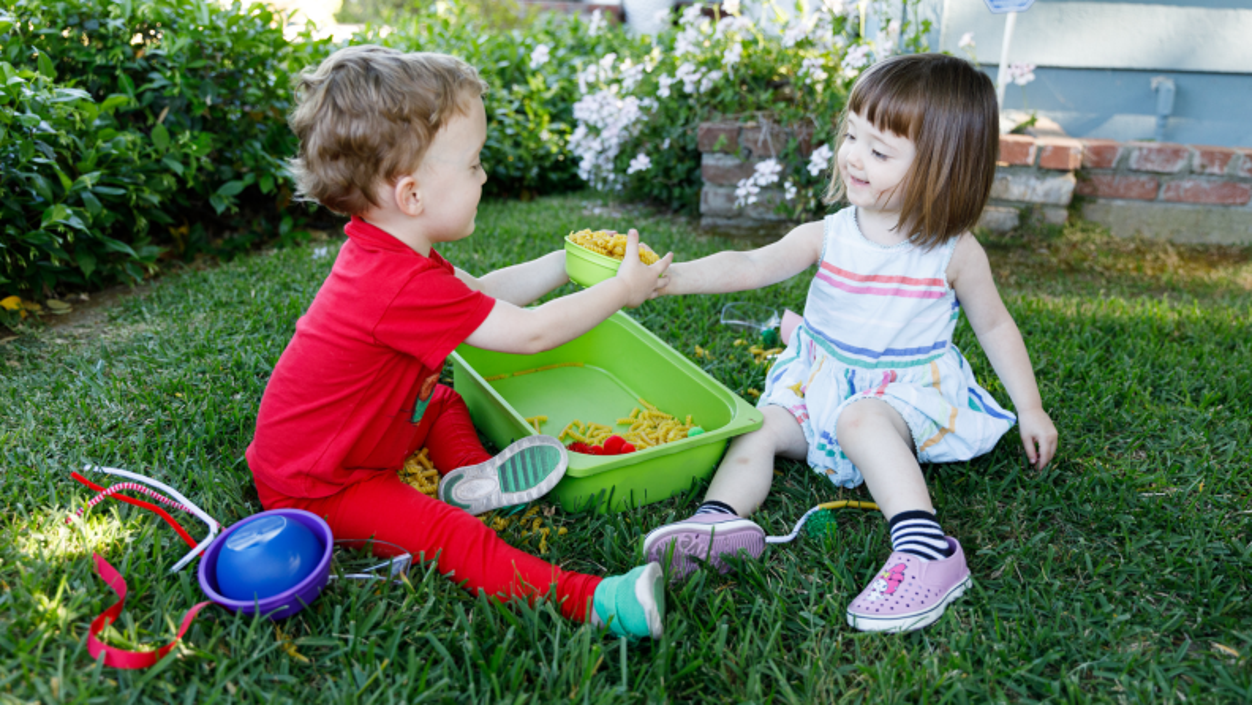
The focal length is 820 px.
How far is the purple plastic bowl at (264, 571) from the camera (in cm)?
135.6
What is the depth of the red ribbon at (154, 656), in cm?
122.6
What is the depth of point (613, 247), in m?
1.803
